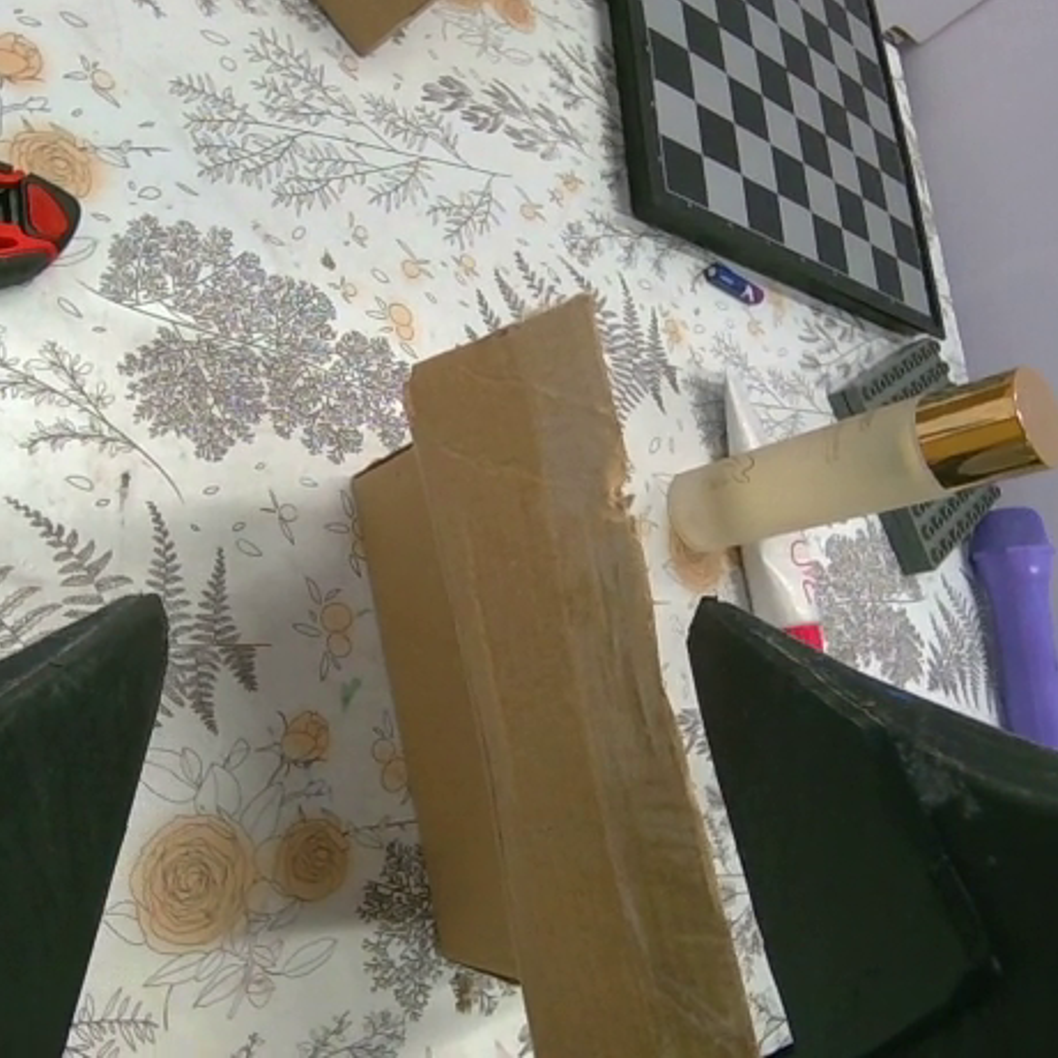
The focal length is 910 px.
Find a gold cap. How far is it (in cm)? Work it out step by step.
Location: (985, 431)
Opposite edges: (977, 383), (1005, 478)
Apparent size = √((1005 − 977)² + (478 − 383)²) = 99 px
Real size ≈ 3.7 cm
Distance = focal length × real size / apparent size = 910 × 3.7 / 99 = 34.0 cm
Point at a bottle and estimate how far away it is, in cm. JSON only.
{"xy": [918, 449], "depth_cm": 35.2}
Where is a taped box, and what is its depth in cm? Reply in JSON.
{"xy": [576, 891], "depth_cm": 18.8}
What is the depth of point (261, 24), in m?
0.369
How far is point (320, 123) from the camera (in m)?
0.376
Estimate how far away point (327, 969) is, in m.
0.296
